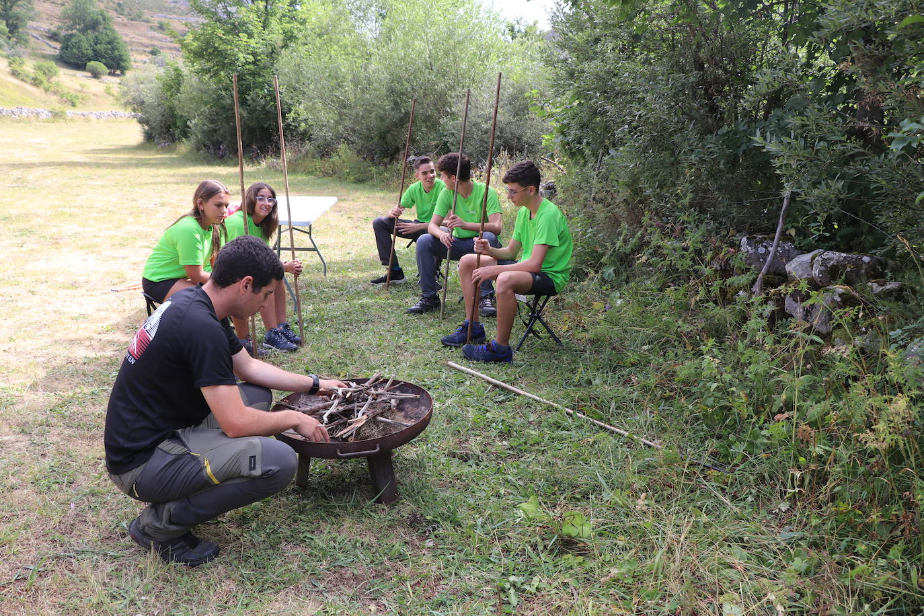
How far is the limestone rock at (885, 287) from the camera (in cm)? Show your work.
Edges: (867, 285), (904, 285)
Actual size ≈ 21.0 cm
Size in pixels = 904 - 867 = 37 px
Focal length ≈ 590 px
Depth = focal length · actual size / size in pixels = 590 · 21.0 / 37 = 334.9 cm
